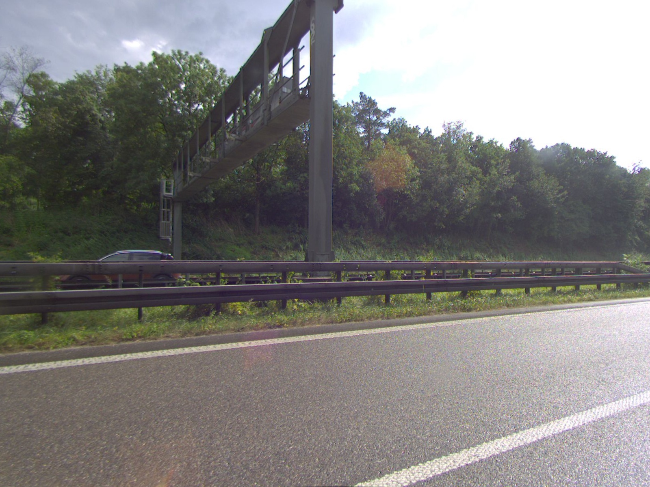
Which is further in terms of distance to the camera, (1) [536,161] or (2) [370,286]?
(1) [536,161]

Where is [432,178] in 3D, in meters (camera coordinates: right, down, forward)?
(12.94, -7.56, 47.72)

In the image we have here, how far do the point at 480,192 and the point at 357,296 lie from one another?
50570mm

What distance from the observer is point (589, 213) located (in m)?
62.7

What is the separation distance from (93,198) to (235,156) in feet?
72.7

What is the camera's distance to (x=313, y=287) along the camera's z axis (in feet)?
27.0

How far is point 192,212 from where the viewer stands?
34728 millimetres

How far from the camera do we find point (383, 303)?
9.00 meters

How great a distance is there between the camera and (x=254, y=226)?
37467 mm

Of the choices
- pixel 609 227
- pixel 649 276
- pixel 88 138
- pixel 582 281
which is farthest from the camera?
pixel 609 227

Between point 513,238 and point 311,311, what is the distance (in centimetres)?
5399

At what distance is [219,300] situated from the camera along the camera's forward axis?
777 cm

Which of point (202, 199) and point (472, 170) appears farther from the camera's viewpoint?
point (472, 170)

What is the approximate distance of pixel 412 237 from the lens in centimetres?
4556

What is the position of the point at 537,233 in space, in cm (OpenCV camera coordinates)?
(3027, -141, 5573)

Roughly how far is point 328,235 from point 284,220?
31.3m

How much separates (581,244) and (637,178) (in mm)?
17231

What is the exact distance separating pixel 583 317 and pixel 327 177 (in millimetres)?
6420

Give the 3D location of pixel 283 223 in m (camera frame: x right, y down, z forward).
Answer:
(-4.12, -1.90, 40.45)

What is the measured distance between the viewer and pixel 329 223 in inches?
385

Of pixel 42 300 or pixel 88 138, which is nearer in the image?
pixel 42 300

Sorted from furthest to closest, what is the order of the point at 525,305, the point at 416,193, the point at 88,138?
the point at 416,193 → the point at 88,138 → the point at 525,305

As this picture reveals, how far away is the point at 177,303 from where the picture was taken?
8144mm
